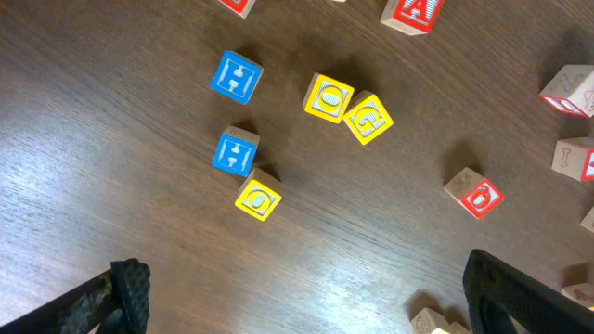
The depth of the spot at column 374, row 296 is 34.3 centimetres.
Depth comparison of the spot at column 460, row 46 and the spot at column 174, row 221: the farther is the spot at column 174, row 221.
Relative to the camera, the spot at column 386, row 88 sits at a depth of 26.2 centimetres.
